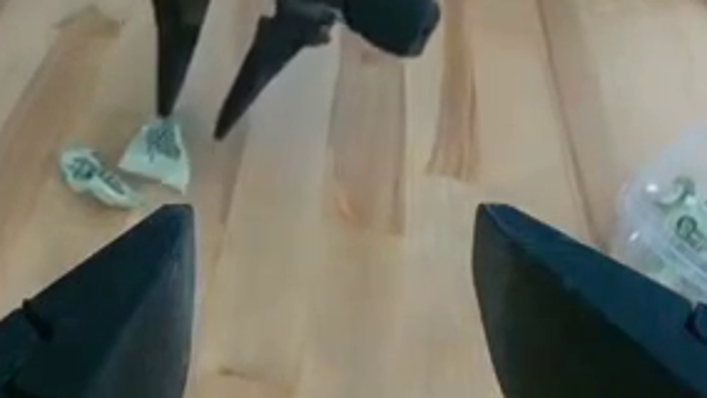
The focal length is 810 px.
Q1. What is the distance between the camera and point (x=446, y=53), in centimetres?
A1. Its depth is about 53.0 cm.

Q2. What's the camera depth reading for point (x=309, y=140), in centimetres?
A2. It's 44.4 cm away.

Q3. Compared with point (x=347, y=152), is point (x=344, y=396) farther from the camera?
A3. no

